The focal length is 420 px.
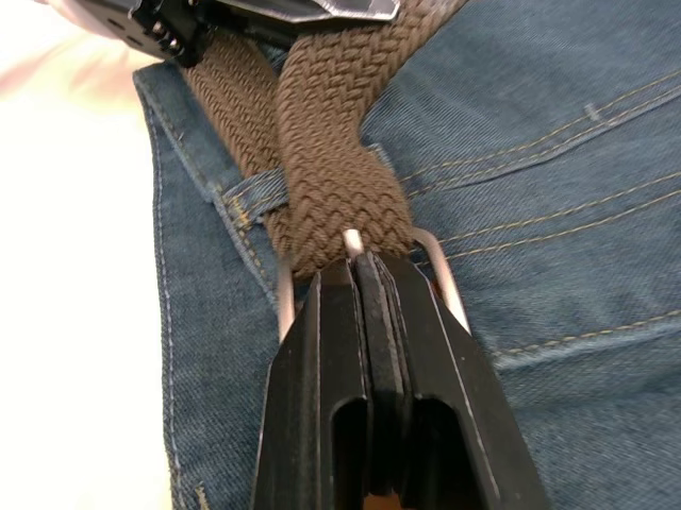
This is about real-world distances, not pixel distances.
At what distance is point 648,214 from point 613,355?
4.6 centimetres

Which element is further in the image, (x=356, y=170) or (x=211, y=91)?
(x=211, y=91)

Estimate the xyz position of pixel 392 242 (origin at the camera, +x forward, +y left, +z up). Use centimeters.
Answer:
(9.6, -1.1, 0.1)

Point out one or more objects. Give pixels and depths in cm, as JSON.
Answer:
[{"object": "buckle", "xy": [442, 281], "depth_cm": 8.8}, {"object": "prong", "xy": [351, 242], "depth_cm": 9.1}]

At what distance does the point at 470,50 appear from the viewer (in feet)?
0.59

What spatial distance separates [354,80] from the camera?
0.12 meters

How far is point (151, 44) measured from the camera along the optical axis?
0.513 feet

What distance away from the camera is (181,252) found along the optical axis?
0.14 meters

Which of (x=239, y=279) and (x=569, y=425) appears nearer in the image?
(x=569, y=425)

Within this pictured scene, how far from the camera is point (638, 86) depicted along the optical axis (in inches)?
6.07

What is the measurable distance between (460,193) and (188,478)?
0.10m

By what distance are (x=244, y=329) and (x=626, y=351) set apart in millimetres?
89

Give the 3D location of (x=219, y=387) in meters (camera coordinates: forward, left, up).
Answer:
(0.100, 0.029, -0.033)

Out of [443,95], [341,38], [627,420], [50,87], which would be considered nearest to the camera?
[627,420]

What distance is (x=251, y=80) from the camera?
0.15 m

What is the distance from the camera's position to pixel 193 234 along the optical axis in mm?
141

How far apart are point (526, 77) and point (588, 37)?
3.8 cm

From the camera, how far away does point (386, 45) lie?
0.395ft
